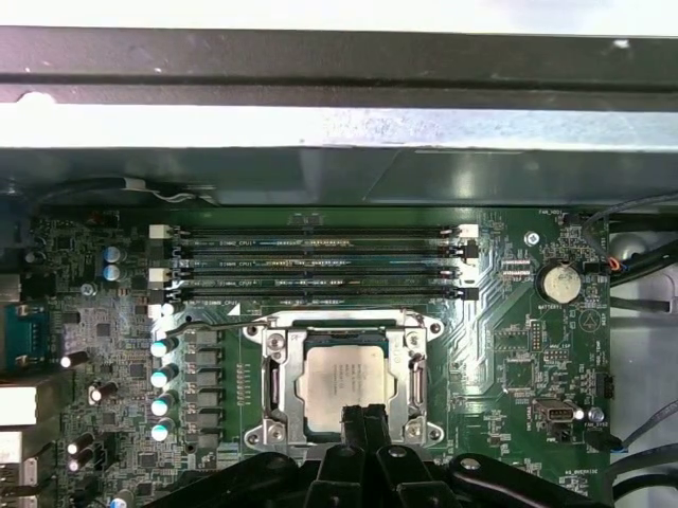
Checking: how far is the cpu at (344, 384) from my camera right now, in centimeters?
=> 20.9
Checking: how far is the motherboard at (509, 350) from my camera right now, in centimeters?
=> 22.2
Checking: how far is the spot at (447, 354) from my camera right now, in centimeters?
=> 22.1
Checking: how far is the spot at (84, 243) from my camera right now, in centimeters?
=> 21.1
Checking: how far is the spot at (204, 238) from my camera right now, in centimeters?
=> 21.3
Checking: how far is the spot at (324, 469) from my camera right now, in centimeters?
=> 9.9
